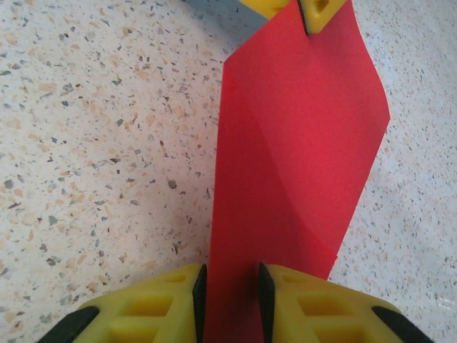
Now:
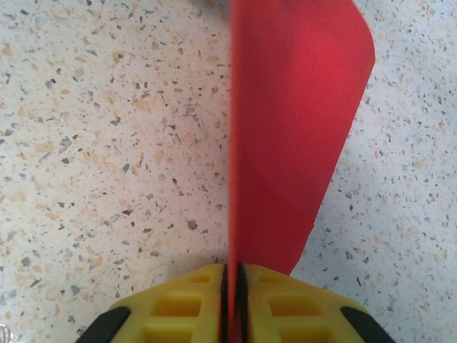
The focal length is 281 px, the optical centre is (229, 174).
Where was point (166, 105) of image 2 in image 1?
[163, 79]
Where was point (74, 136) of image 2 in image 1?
[77, 85]
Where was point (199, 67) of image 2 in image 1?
[195, 57]
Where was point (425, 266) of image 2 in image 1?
[370, 264]
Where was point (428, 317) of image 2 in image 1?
hidden
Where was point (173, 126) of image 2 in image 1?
[167, 98]
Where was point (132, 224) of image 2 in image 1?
[117, 171]
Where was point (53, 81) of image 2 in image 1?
[67, 35]
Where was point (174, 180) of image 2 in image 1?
[161, 142]
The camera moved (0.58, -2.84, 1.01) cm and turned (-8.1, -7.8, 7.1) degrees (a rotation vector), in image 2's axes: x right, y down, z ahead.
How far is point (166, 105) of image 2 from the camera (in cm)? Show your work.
Match in image 1: (163, 79)
Lens distortion: small
Corrected for the turn = (163, 79) rotated by (8.1, 7.8, -7.1) degrees = (186, 42)
Shift in y = 42 - 105 = -63 px
Pixels from centre = 42 - 174 = -132 px
Depth = (focal length * move down - pixels from centre * move ahead) / shift = (281 * (-2.84) - (-132) * 1.01) / (-63) = (-798.04 - (-133.32)) / (-63) = -664.72 / (-63) = 10.6 cm
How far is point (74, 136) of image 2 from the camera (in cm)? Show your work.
Match in image 1: (77, 85)
Lens distortion: small
Corrected for the turn = (77, 85) rotated by (8.1, 7.8, -7.1) degrees = (105, 64)
Shift in y = 64 - 136 = -72 px
Pixels from centre = 64 - 174 = -110 px
Depth = (focal length * move down - pixels from centre * move ahead) / shift = (281 * (-2.84) - (-110) * 1.01) / (-72) = (-798.04 - (-111.1)) / (-72) = -686.94 / (-72) = 9.5 cm
